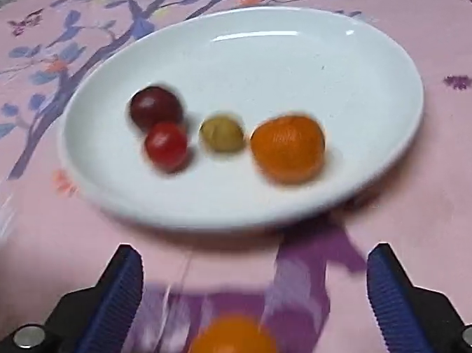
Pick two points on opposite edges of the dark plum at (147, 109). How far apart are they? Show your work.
Real size ≈ 3.5 cm
Endpoints: (130, 116), (178, 99)
Size in the image = sqrt((178 - 130)^2 + (116 - 99)^2) = 51 px
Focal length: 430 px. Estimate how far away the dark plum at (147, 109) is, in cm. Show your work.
Distance = focal length * real size / size in the image = 430 * 3.5 / 51 = 29.5 cm
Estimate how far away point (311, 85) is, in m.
0.335
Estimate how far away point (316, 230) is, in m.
0.231
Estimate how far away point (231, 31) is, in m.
0.390
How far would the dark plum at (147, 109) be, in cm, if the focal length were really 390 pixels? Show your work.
Distance = focal length * real size / size in the image = 390 * 3.5 / 51 = 26.8 cm
